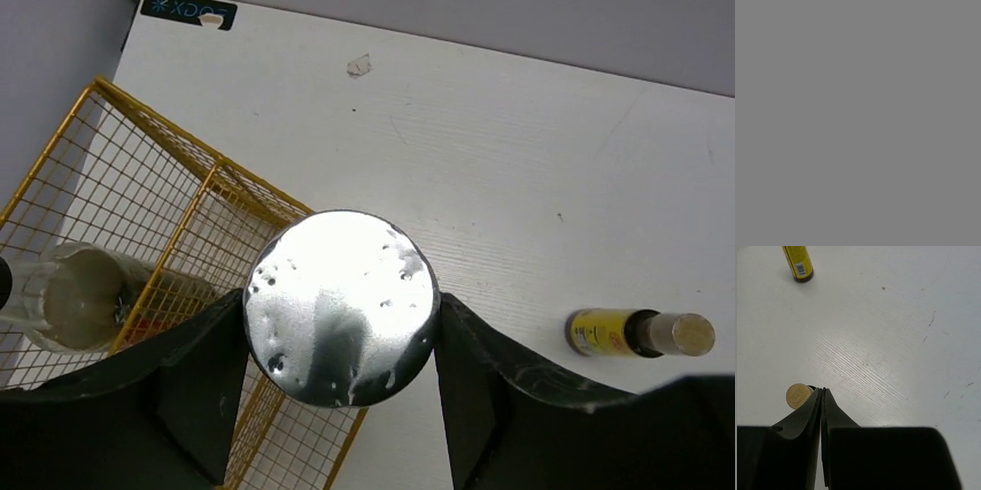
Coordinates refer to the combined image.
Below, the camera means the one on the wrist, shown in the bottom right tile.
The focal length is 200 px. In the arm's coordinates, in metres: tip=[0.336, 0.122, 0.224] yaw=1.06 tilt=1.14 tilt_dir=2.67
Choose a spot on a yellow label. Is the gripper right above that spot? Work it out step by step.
Yellow label: pixel (798, 263)
Where the gripper would land: (838, 410)
Gap right in the image ~ -0.068 m
Gap up in the image ~ 0.259 m
Image right, in the arm's axes = (cos(yaw), sin(yaw)) = (cos(1.06), sin(1.06)) = (0.489, 0.872)
Image up, in the arm's axes = (-sin(yaw), cos(yaw)) = (-0.872, 0.489)
Move = gap right * image right + gap up * image up = -0.068 * (0.489, 0.872) + 0.259 * (-0.872, 0.489) = (-0.259, 0.067) m
Target = tip + move = (0.336, 0.122) + (-0.259, 0.067) = (0.077, 0.189) m
Distance to move = sqrt((-0.259)**2 + 0.067**2) = 0.268 m
Lined up (within 0.02 m)? 0.268 >= 0.02, so no
